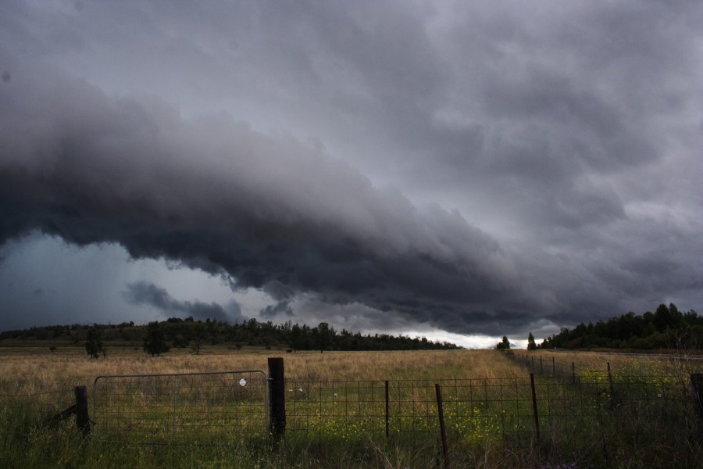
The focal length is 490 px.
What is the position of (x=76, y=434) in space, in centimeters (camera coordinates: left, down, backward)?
(573, 417, -1012)

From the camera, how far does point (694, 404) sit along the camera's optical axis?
8.91 meters

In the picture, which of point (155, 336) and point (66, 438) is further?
point (155, 336)

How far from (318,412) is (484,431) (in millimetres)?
6365

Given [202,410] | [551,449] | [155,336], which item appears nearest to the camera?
[551,449]

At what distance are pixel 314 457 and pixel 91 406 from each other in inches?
446

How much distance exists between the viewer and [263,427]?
10.4m

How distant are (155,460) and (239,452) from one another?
176cm

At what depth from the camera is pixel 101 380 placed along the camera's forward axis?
23.4 metres

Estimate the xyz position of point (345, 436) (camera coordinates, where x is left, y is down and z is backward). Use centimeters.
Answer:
(11, 393, -946)

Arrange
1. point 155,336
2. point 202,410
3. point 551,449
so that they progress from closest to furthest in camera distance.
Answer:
point 551,449
point 202,410
point 155,336

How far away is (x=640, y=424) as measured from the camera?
8992 mm

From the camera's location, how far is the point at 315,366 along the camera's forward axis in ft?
115

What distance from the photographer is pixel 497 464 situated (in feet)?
24.2

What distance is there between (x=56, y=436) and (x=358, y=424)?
6218 millimetres

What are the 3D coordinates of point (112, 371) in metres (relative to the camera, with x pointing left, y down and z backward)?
(14.69, 8.44, -29.94)

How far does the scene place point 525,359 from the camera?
44438mm

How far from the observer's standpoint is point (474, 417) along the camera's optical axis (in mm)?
12773

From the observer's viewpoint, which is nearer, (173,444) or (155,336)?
(173,444)

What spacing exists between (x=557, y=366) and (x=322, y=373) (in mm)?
13574

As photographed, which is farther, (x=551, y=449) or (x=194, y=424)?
(x=194, y=424)

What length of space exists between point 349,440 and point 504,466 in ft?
9.56

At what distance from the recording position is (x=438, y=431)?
376 inches
